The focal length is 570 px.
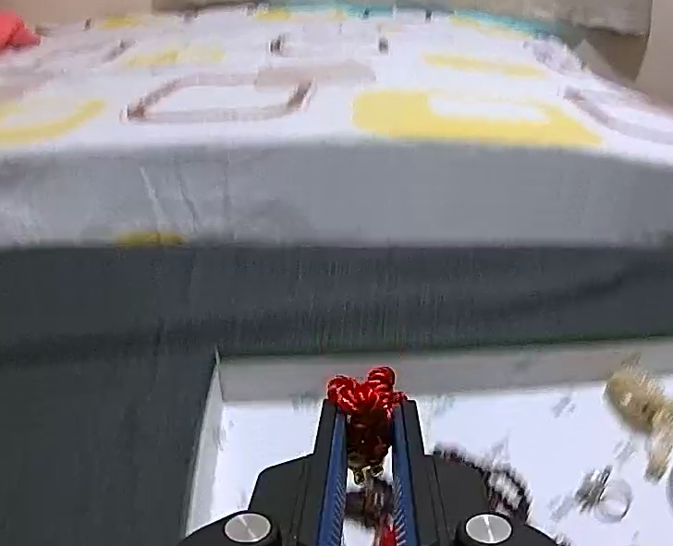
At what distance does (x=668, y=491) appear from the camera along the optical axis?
0.816 ft

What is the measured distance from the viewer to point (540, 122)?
0.577 meters

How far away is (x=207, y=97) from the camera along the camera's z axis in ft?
2.265

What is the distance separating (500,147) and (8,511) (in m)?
0.478

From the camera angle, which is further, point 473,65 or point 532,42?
point 532,42

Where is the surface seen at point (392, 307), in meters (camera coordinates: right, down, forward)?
(0.041, 0.025, 0.421)

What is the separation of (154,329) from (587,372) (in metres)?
0.291

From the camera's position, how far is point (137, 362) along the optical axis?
0.355 m

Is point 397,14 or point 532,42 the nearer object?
point 532,42

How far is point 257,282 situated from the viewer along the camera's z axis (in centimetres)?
45.1

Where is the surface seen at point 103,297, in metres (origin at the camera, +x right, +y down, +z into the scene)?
(-0.186, 0.019, 0.427)

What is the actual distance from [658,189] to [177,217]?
18.70 inches

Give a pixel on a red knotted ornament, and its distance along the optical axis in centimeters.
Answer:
[363,396], 12.1 centimeters

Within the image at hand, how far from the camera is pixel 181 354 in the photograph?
0.364 m

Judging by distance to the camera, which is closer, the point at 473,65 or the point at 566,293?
the point at 566,293

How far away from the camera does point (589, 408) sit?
307 mm

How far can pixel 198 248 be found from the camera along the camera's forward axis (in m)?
0.500

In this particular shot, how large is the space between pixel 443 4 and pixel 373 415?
6.011 feet
